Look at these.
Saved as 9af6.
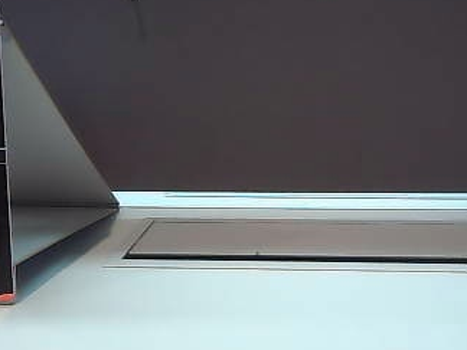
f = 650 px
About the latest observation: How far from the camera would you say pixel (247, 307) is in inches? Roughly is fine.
20
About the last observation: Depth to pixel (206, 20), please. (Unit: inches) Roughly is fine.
26
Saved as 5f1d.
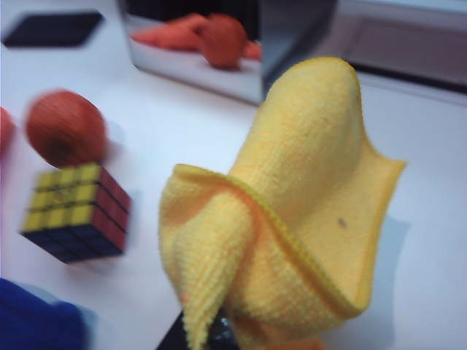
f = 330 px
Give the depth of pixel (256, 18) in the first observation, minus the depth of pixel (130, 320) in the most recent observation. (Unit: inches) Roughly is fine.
15
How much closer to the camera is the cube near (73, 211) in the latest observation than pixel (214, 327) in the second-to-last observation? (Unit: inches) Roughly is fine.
9
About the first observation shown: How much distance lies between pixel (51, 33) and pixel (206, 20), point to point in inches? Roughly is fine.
6
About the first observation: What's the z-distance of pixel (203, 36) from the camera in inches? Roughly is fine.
26
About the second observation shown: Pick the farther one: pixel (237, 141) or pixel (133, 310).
pixel (237, 141)
